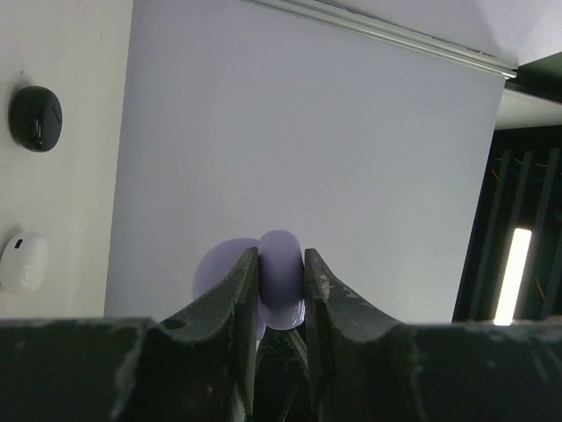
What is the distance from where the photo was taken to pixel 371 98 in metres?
0.81

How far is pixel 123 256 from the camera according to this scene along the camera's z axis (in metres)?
0.71

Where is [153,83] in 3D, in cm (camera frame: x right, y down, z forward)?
(-26.6, -25.2, 68.0)

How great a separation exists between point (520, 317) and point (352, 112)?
1858 millimetres

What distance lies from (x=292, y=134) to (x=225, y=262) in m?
0.64

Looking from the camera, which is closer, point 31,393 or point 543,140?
point 31,393

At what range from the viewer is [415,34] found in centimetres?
78.4

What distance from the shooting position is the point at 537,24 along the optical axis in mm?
695

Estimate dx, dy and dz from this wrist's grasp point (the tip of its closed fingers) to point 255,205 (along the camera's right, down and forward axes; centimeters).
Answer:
(-6.8, -3.1, 62.5)

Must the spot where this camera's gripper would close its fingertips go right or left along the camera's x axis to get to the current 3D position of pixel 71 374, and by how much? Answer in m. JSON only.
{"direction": "left", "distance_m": 0.017}

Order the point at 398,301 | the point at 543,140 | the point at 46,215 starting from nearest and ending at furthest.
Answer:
the point at 46,215
the point at 398,301
the point at 543,140

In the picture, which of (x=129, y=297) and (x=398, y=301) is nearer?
(x=129, y=297)

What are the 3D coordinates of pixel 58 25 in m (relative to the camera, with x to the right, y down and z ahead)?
(-0.201, -0.163, 0.299)

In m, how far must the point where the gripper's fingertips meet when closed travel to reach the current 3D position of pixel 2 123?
0.22

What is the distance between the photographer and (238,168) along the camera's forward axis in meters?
0.75

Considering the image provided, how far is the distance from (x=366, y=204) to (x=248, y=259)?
75.4cm

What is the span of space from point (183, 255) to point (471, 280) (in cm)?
207.7

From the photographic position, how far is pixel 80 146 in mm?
398

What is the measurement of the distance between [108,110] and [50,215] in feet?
0.79

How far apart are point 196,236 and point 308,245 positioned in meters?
0.26

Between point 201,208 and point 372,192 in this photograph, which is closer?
point 201,208

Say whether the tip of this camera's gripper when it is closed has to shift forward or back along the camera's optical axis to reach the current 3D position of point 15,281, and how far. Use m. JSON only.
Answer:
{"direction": "forward", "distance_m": 0.099}

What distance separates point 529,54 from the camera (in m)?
0.82

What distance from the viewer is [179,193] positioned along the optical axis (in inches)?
28.56

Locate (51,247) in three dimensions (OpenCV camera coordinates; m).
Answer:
(-0.239, 0.038, 0.345)

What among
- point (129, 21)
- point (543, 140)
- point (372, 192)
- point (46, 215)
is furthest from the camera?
point (543, 140)

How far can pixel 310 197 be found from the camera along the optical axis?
80.7 cm
